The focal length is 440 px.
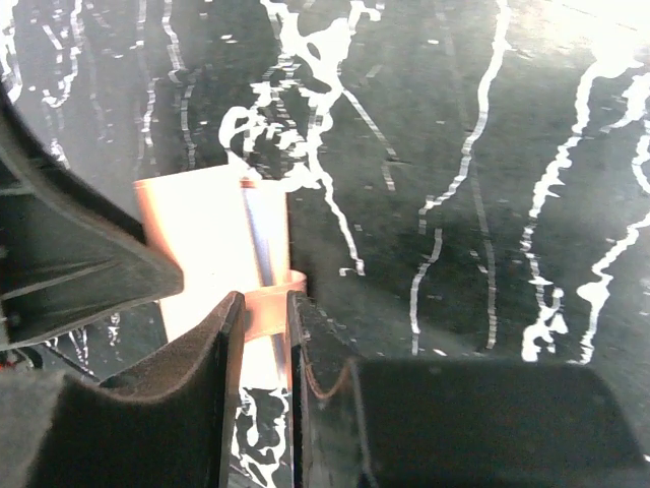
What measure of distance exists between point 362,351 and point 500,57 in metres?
0.124

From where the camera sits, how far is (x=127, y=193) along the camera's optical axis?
0.242 meters

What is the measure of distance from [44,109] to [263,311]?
0.658 ft

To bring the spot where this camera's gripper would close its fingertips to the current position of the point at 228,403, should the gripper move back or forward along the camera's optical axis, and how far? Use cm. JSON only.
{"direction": "back", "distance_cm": 3.6}

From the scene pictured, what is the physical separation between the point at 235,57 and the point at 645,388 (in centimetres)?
19.0

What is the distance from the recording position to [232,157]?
198 millimetres

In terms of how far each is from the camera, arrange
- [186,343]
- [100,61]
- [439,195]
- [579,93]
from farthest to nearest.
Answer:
[100,61] → [439,195] → [579,93] → [186,343]

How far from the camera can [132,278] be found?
0.191 metres

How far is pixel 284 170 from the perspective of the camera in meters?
0.187

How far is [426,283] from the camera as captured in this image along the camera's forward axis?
172 millimetres

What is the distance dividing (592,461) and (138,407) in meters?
0.041

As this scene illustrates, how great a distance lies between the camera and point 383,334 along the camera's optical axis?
18.8 cm

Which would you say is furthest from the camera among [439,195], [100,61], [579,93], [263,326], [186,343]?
[100,61]

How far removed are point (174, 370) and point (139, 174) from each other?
18.1 centimetres

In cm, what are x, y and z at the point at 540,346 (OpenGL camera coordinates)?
(7.4, -3.5, -15.8)

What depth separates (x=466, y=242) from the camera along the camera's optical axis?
0.160 metres

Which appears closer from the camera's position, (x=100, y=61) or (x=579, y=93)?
(x=579, y=93)

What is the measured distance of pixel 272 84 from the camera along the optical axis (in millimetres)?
178

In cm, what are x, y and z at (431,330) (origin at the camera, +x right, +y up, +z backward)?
(4.1, -3.4, -17.6)

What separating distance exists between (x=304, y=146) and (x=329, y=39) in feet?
0.134

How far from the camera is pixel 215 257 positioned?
0.645ft

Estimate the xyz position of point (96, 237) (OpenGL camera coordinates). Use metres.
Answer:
(-0.095, 0.003, -0.174)

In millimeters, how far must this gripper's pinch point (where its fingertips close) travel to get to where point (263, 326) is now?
36

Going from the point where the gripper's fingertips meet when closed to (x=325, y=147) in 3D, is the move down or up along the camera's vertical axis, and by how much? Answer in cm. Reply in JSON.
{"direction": "up", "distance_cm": 5.7}

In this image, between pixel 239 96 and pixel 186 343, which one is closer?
pixel 186 343

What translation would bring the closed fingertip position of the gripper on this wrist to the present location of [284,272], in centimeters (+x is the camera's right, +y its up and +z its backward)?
(0.3, 0.6, -5.0)

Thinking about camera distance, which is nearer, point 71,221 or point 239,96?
point 71,221
